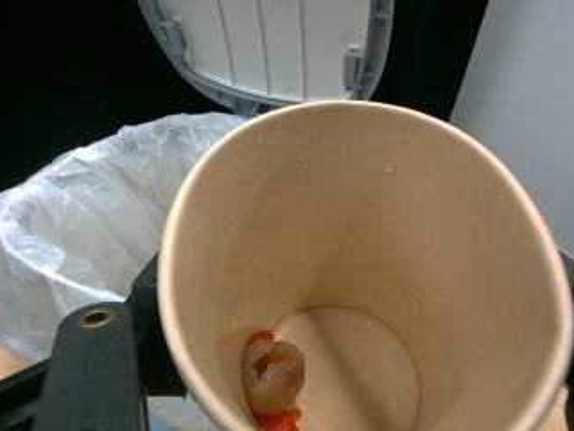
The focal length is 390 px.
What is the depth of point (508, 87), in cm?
143.0
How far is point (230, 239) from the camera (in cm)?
10.0
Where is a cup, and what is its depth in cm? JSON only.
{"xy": [426, 234], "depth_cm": 11.4}
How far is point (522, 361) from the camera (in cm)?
7.1
